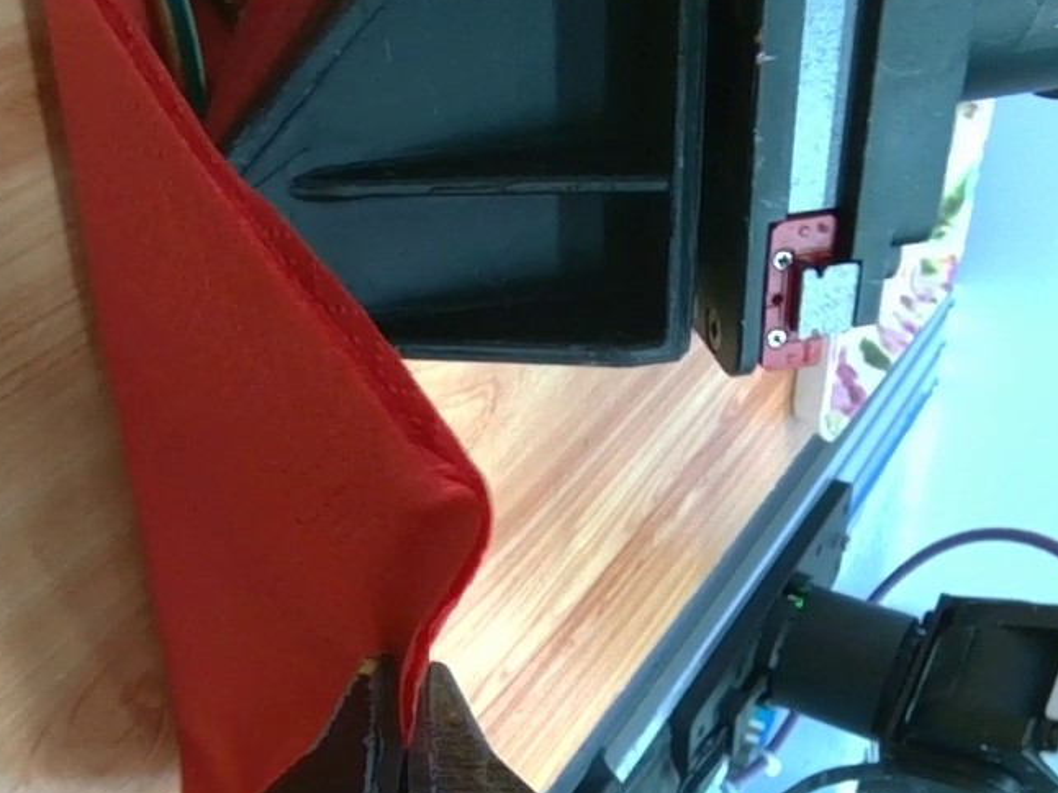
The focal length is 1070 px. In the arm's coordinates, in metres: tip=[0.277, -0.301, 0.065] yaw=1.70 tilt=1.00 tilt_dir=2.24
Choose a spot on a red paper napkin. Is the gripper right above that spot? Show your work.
Red paper napkin: at (271, 444)
Where the gripper would land: (134, 574)
Error right in the image ≈ -0.010 m, after correcting for the viewing angle (in raw pixels, the point is right of the landing spot)
Error up in the image ≈ 0.036 m
Image right, in the arm's axes = (cos(yaw), sin(yaw)) = (cos(1.70), sin(1.70)) = (-0.129, 0.992)
Image up, in the arm's axes = (-sin(yaw), cos(yaw)) = (-0.992, -0.129)
Move = error right × image right + error up × image up = -0.010 × (-0.129, 0.992) + 0.036 × (-0.992, -0.129) = (-0.034, -0.015) m
Target = tip + move = (0.277, -0.301) + (-0.034, -0.015) = (0.243, -0.316) m
Length of the move = √((-0.034)² + (-0.015)²) = 0.037 m
Lined up (within 0.02 m)? 0.037 ≥ 0.02, so no
